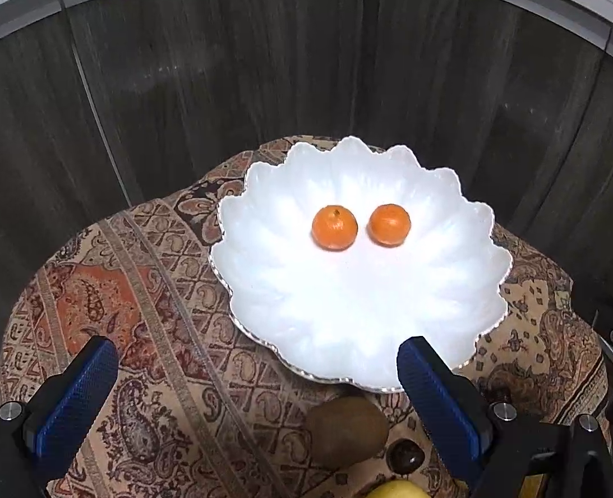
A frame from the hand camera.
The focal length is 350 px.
- measured depth of pixel (470, 346): 24.6 centimetres
- measured depth of pixel (99, 294): 31.8 centimetres
- measured depth of pixel (263, 335): 25.7 centimetres
